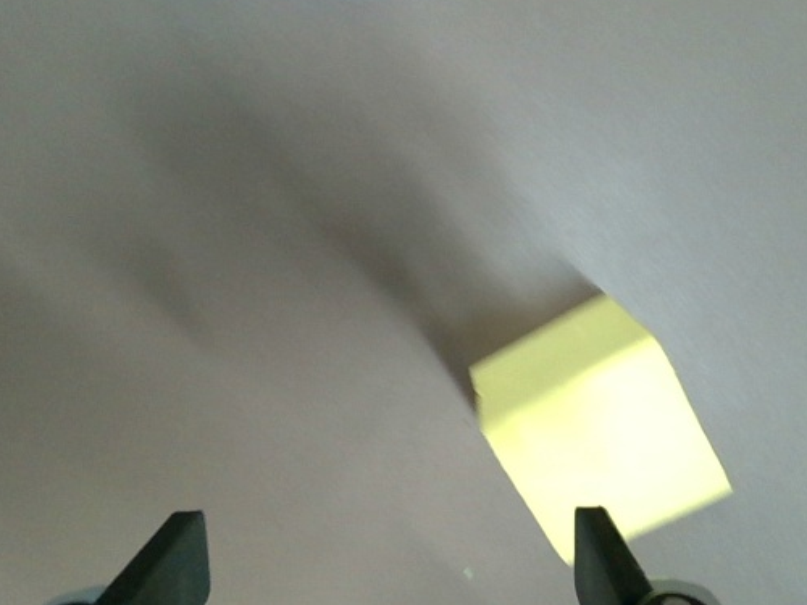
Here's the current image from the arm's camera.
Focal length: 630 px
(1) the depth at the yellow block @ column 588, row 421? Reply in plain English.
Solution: Seen from the camera, the yellow block @ column 588, row 421 lies at a depth of 0.197 m.
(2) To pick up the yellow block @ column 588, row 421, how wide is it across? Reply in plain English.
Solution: In reality, the yellow block @ column 588, row 421 is 0.060 m wide.
